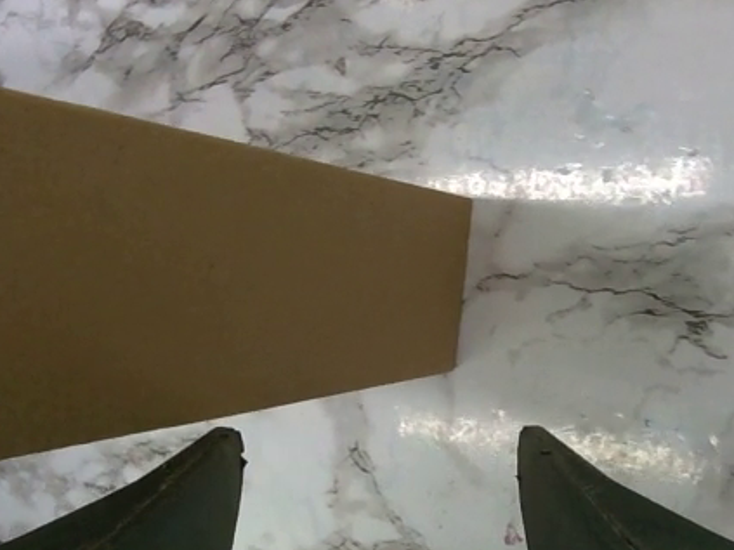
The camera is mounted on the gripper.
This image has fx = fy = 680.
How much do the fingers need to go left or right to get in line with the cardboard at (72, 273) in m? Use signs: + is right.
-0.051
